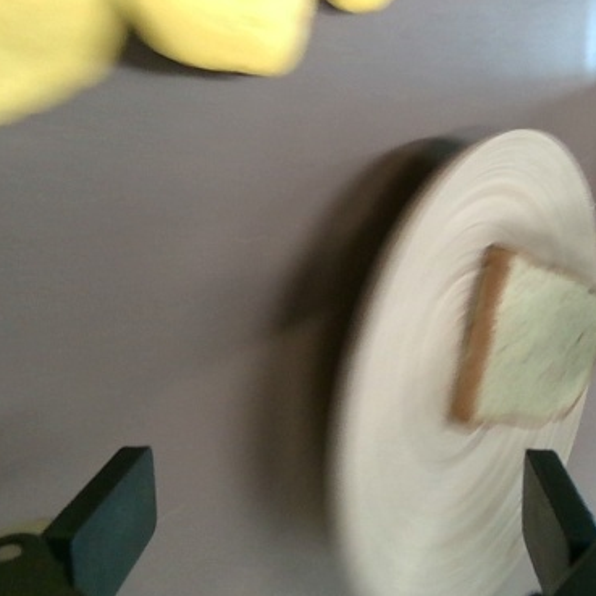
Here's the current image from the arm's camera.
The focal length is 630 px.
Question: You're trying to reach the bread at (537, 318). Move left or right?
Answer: right

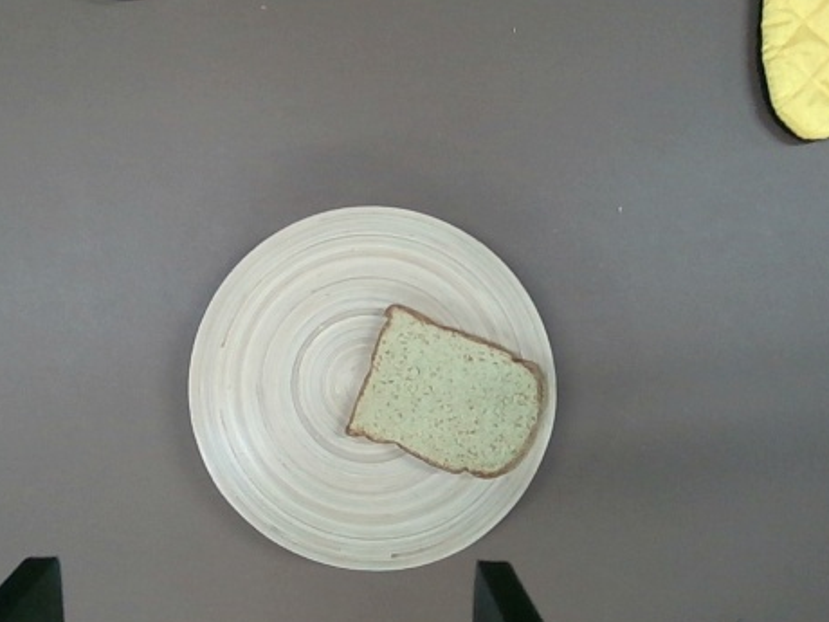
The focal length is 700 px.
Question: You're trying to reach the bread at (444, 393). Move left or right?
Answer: right

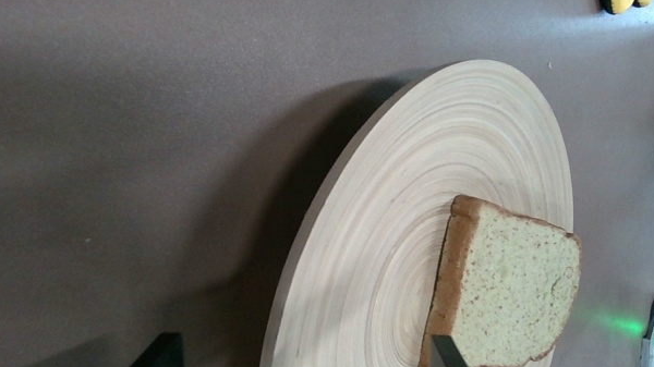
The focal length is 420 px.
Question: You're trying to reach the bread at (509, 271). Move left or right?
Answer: right

